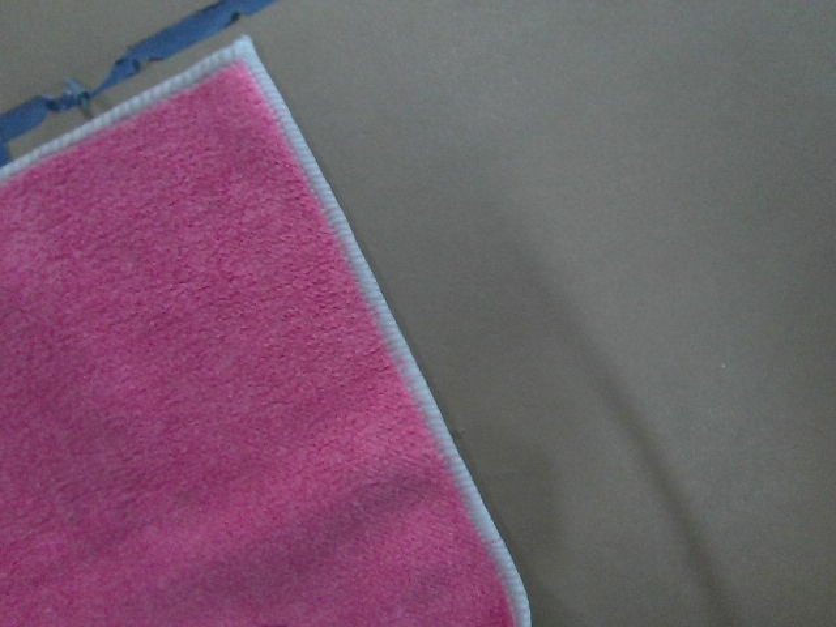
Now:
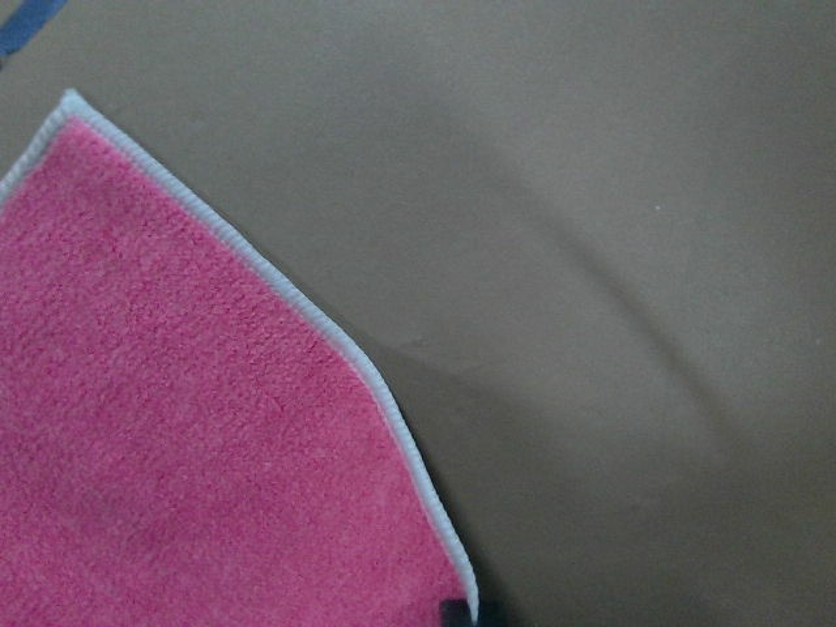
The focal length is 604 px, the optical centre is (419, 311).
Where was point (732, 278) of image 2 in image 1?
[778, 451]
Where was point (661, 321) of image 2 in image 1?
[702, 476]
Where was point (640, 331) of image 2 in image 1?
[679, 479]
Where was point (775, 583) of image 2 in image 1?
out of view
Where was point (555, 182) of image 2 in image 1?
[631, 314]
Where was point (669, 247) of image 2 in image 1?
[725, 405]
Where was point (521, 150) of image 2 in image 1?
[605, 277]
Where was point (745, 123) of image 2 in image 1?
[820, 308]
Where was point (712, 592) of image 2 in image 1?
out of view
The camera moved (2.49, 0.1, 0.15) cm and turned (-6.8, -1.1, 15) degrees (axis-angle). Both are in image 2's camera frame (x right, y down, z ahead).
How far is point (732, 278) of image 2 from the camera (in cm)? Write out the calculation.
In image 1: (778, 451)
Lens distortion: small
Without the rotation = (778, 451) rotated by (6.8, 1.1, -15) degrees = (805, 281)
Shift in x = 805 - 732 = 73 px
Pixels from centre = 805 - 419 = 386 px
Depth = (focal length × move right - pixels from centre × move ahead) / shift = (604 × 2.49 - 386 × 0.15) / 73 = (1503.96 - 57.9) / 73 = 1446.06 / 73 = 19.8 cm
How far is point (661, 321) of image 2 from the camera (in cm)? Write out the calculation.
In image 1: (702, 476)
Lens distortion: small
Without the rotation = (702, 476) rotated by (6.8, 1.1, -15) degrees = (735, 324)
Shift in x = 735 - 661 = 74 px
Pixels from centre = 735 - 419 = 316 px
Depth = (focal length × move right - pixels from centre × move ahead) / shift = (604 × 2.49 - 316 × 0.15) / 74 = (1503.96 - 47.4) / 74 = 1456.56 / 74 = 19.7 cm
